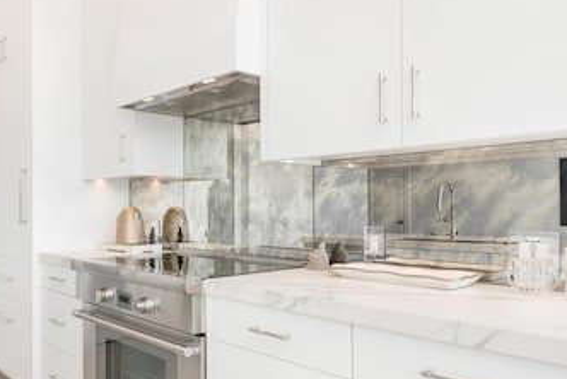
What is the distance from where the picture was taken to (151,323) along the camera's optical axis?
6.53 ft

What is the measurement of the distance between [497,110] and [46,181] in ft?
7.65

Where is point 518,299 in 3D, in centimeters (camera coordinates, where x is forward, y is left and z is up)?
(149, -59, -29)

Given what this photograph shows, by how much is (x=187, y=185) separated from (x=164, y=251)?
0.42 meters

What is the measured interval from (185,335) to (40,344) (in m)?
1.38

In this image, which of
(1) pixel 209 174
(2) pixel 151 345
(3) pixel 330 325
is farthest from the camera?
(1) pixel 209 174

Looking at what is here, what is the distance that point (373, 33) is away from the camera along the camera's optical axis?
5.58ft

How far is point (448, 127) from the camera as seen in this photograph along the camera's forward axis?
1.56m

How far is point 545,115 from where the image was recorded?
1.40 m

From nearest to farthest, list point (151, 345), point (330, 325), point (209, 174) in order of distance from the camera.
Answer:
point (330, 325)
point (151, 345)
point (209, 174)

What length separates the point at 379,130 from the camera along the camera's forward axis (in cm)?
169

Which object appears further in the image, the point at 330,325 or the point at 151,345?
the point at 151,345

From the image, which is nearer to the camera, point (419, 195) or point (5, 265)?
point (419, 195)

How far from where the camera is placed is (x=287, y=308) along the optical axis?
4.99ft

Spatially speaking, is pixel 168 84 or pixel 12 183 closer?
pixel 168 84

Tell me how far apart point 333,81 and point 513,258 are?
756 mm

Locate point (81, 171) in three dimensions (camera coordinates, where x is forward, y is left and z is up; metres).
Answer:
(3.04, 1.19, 0.11)

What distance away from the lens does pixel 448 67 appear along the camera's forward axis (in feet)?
5.09

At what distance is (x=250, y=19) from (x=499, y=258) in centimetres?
117

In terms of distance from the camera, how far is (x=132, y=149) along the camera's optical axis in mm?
2716

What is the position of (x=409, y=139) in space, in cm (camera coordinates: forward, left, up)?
(163, -35, 14)

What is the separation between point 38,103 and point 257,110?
49.5 inches

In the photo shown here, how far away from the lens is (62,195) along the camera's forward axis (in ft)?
9.62
